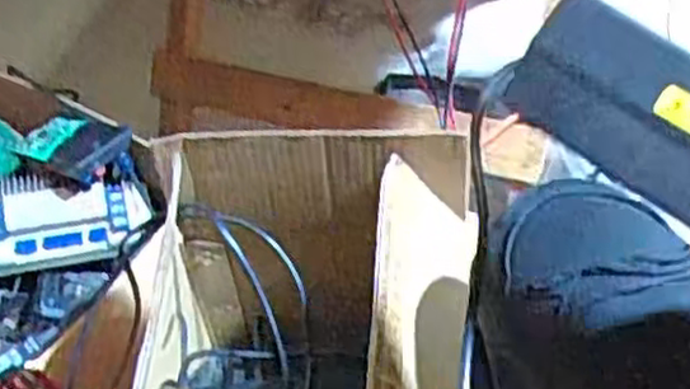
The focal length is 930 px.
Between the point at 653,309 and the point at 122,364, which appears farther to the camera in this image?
the point at 122,364

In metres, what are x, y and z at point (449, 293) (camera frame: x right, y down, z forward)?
(0.072, 0.068, 0.637)

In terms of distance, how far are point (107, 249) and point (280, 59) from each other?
1.788 ft

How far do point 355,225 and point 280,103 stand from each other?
1.238ft

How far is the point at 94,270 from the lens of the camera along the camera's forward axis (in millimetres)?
913

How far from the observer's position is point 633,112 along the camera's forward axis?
34.7cm

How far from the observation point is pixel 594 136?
0.36 m

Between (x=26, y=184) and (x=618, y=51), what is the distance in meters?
0.70

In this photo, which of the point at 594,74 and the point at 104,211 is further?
the point at 104,211

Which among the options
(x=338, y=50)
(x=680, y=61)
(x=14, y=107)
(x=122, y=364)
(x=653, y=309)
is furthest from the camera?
(x=338, y=50)

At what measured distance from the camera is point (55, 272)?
2.903ft

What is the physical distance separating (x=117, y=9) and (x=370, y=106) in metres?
0.56

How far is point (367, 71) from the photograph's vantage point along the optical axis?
1278 mm

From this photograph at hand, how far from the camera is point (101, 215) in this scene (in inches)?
34.90

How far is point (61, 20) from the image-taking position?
141.3 cm

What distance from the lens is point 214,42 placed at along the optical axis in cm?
136.4

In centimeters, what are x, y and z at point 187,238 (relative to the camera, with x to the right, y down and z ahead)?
(-12.2, 3.4, 72.6)

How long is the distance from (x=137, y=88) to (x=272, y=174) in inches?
35.65

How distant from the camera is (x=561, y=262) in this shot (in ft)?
1.62

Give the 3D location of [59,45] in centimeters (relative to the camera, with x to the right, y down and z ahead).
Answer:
(-43.9, -22.9, 143.8)

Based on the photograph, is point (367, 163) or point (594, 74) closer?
point (594, 74)

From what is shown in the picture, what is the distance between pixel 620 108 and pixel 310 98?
69.7 cm

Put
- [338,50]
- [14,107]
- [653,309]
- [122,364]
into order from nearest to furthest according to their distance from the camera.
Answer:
1. [653,309]
2. [122,364]
3. [14,107]
4. [338,50]
